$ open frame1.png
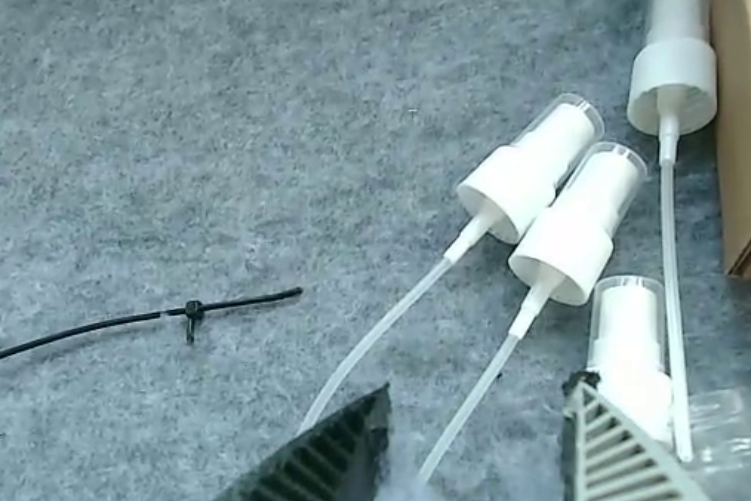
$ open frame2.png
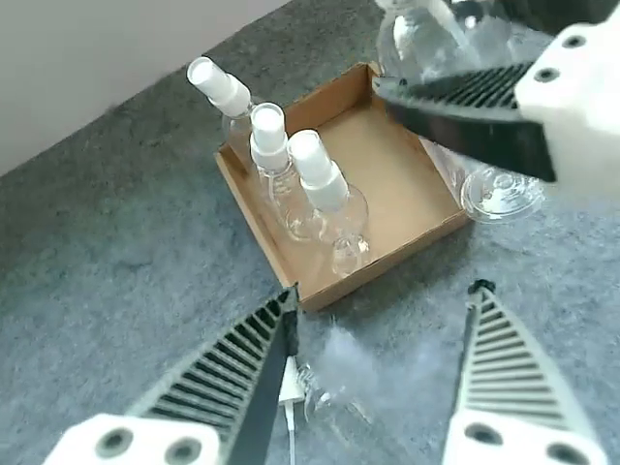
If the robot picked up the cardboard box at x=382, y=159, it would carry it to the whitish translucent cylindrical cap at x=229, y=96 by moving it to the left in the frame.
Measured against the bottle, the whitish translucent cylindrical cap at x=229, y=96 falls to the left in the image.
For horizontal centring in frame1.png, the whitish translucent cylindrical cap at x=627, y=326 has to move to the left.
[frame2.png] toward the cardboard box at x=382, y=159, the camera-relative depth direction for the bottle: farther
